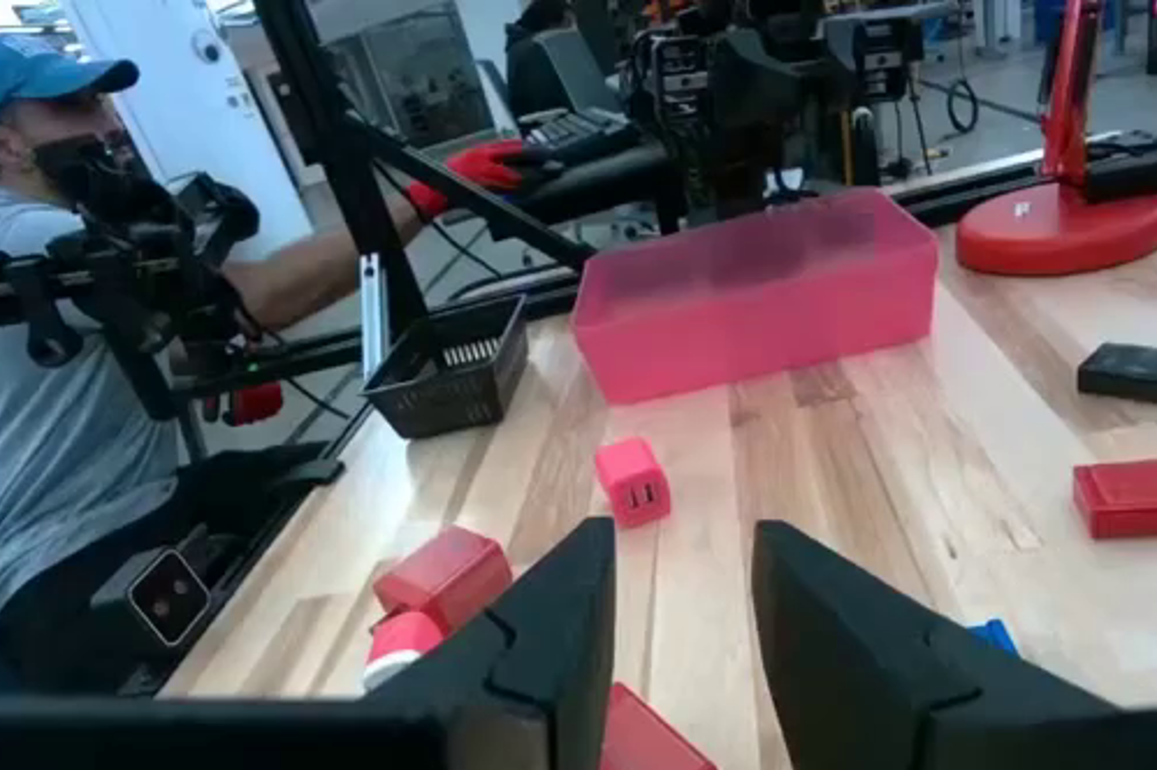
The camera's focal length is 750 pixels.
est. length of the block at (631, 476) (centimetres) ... 4.7
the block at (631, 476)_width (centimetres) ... 3.3
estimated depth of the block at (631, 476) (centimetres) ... 40.4
